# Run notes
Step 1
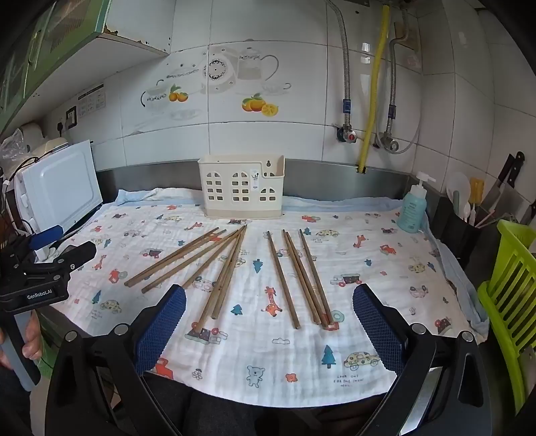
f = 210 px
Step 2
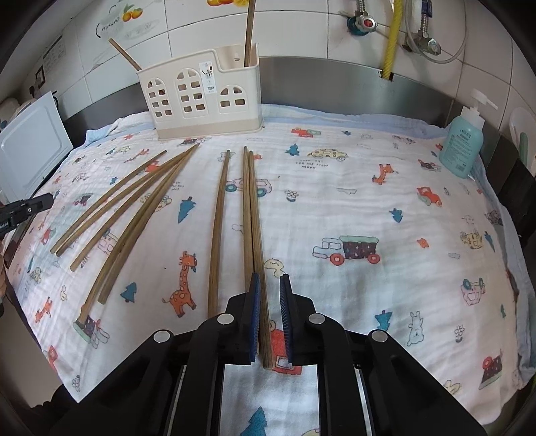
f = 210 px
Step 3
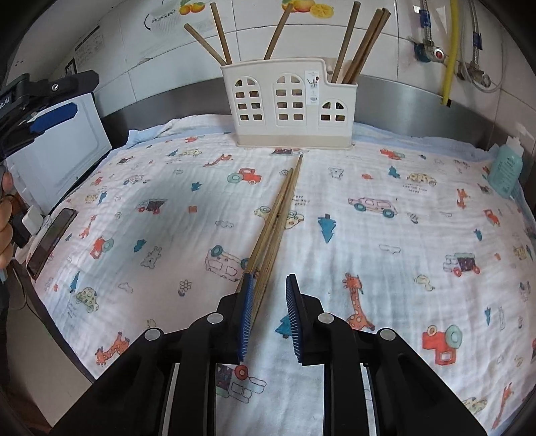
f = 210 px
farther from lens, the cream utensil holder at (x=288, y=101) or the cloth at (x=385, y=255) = cream utensil holder
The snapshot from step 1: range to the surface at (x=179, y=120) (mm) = 512
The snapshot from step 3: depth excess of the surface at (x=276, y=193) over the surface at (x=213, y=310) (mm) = 84
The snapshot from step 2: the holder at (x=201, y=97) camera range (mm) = 247
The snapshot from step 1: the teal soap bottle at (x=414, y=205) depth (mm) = 424
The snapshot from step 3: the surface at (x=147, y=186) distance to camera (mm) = 278
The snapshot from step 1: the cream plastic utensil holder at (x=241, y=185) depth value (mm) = 448
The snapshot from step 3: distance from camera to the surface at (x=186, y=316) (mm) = 143
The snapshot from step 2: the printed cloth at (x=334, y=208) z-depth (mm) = 186
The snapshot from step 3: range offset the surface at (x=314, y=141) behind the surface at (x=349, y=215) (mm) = 93
